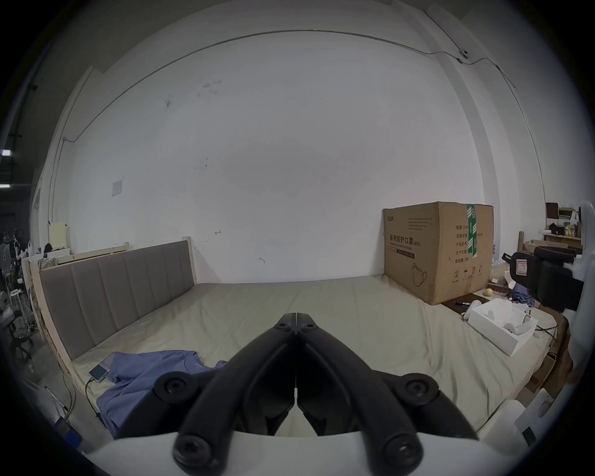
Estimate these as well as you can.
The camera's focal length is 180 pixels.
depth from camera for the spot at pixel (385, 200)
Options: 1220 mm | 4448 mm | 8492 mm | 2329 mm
1220 mm
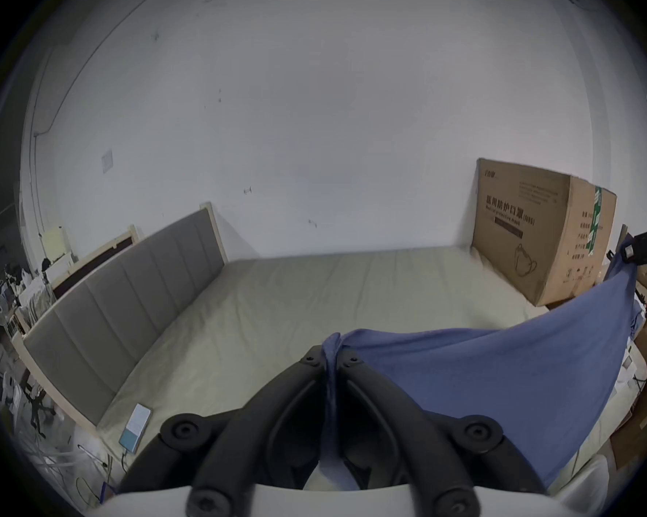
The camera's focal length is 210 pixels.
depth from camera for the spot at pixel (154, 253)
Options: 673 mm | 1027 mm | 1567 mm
673 mm
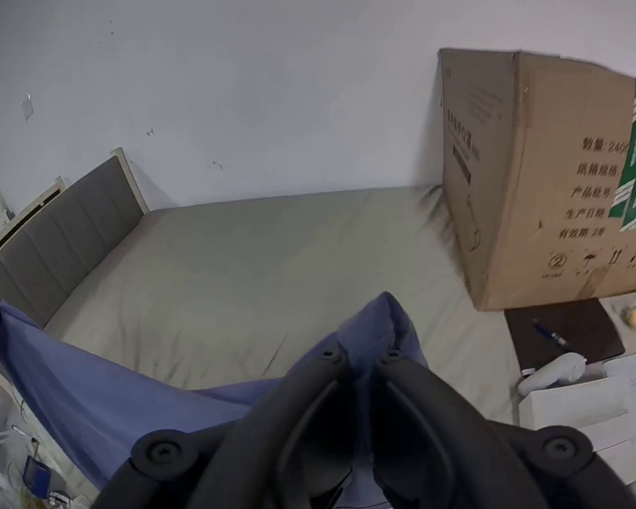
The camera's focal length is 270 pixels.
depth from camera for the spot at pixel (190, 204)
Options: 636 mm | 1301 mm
1301 mm
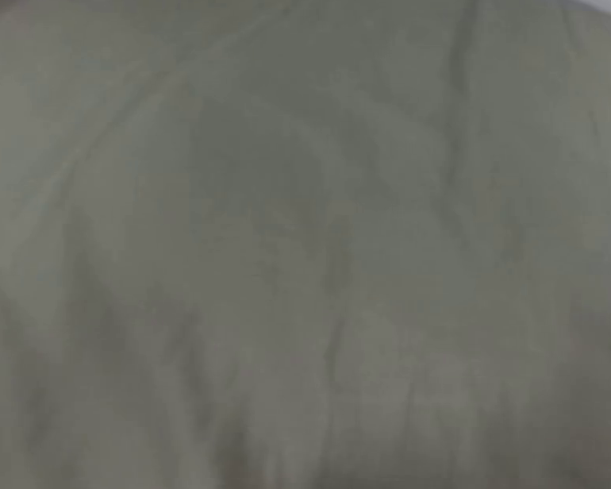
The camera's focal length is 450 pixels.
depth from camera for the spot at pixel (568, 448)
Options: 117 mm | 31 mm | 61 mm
117 mm
